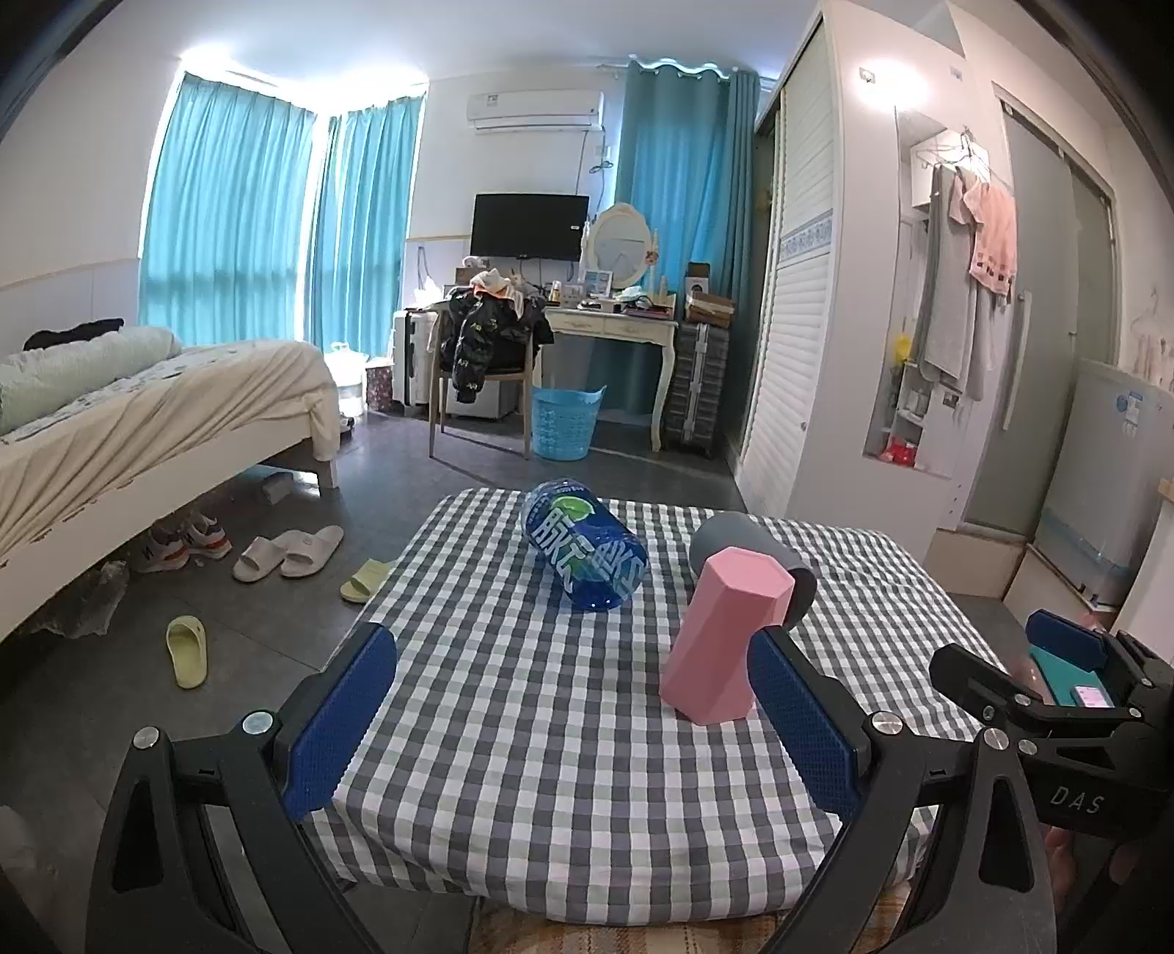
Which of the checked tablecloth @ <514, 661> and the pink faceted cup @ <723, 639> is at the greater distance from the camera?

The checked tablecloth

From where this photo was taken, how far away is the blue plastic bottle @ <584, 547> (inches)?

12.5 in

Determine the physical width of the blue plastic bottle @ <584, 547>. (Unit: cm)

6.3 cm

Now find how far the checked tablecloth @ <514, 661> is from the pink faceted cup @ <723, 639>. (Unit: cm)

13.7 cm

